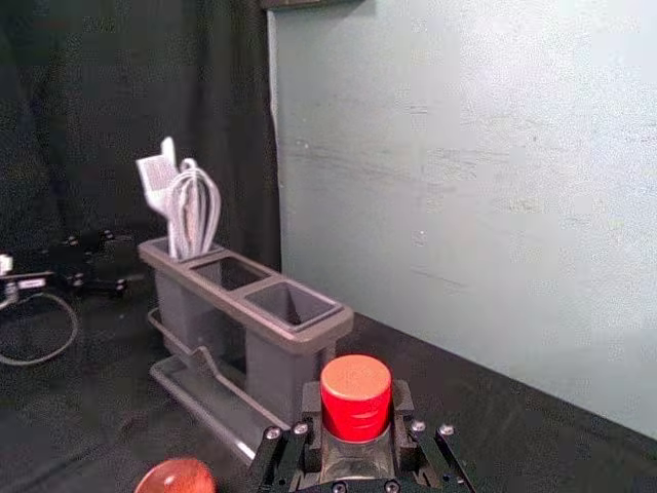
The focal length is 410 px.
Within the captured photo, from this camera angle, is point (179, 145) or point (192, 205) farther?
point (179, 145)

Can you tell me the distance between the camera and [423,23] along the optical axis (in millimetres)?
724

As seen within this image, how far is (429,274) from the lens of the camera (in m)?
0.872

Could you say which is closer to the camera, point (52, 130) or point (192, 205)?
point (192, 205)

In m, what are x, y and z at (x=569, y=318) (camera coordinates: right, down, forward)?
(0.432, 0.128, 0.717)

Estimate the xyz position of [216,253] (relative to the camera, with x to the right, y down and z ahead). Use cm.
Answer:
(-10.8, 0.6, 39.0)

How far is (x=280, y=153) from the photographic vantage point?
1.039 meters

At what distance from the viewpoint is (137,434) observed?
387 mm

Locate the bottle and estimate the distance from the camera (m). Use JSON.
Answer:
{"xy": [357, 452], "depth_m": 0.132}

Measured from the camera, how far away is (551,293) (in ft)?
2.373

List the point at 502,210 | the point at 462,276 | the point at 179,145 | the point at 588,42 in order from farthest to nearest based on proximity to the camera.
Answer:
the point at 179,145 > the point at 462,276 > the point at 502,210 > the point at 588,42

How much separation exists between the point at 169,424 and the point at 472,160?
64.1cm

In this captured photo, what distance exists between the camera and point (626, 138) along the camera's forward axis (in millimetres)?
592

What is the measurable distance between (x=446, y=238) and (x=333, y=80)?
1.371ft

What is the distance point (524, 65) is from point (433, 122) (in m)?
0.176

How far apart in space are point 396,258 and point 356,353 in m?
0.416

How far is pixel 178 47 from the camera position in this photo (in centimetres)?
85.1

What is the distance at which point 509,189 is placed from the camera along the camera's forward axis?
0.717 m
